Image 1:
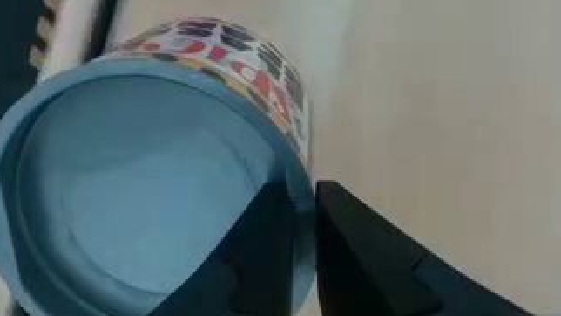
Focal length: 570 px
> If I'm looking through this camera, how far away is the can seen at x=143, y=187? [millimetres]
111mm
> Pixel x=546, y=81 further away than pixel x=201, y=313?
Yes
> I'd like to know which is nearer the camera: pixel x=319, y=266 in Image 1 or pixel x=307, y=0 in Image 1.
Pixel x=319, y=266 in Image 1
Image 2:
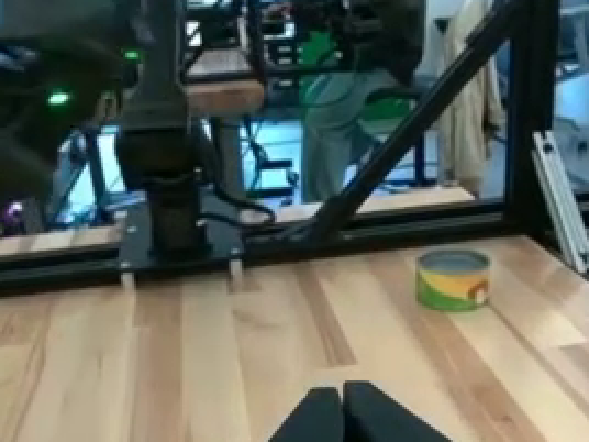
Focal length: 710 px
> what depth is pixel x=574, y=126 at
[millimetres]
3843mm
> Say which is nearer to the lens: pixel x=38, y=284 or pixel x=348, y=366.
Pixel x=348, y=366
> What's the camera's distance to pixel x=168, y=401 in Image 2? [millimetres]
496mm
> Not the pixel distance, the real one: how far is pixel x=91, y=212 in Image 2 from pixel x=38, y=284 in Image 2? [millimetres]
2203mm
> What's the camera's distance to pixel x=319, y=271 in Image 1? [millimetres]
96mm
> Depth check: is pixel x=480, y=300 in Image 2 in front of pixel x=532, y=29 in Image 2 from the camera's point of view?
Yes
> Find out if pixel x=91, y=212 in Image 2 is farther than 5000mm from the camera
No
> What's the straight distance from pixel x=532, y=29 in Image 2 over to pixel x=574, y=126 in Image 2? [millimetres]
3385mm
